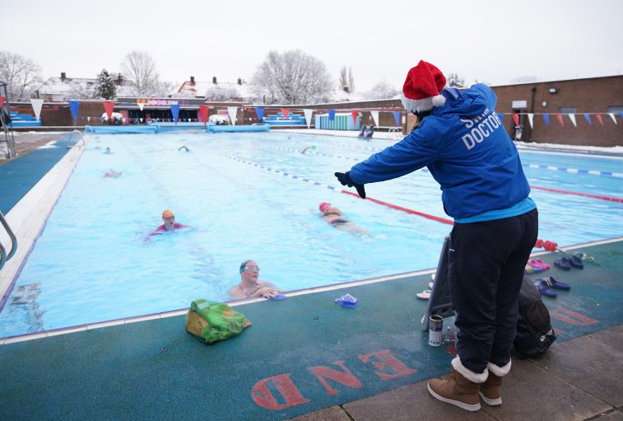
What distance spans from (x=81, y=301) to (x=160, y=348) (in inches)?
115

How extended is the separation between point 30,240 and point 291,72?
66.9 metres

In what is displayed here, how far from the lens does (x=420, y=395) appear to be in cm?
245

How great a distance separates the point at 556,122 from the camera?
24089 mm

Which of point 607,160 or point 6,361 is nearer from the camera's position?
point 6,361

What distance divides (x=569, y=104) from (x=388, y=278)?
24.3 m

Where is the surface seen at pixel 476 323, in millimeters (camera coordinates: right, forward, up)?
(863, 2245, -591)

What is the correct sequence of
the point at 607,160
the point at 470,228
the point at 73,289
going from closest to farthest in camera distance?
the point at 470,228, the point at 73,289, the point at 607,160

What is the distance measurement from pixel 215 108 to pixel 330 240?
41.0 m

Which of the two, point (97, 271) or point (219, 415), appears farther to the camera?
point (97, 271)

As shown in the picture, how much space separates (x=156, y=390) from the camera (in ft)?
8.08

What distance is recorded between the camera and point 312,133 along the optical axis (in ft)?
121

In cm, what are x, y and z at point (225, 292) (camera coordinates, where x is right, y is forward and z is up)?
(-113, 562, -108)

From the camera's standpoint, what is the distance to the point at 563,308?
3.61 meters

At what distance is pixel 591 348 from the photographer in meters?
2.94

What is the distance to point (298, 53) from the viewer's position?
69.5 meters

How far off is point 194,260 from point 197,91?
7294 cm

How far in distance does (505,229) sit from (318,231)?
237 inches

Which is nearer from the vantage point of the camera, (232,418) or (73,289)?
(232,418)

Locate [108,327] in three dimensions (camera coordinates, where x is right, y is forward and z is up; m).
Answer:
(-1.55, 3.26, -0.89)

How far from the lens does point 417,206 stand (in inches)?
407

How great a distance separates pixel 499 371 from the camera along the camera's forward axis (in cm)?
232

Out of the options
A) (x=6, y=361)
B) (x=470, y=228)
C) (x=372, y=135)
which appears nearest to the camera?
(x=470, y=228)
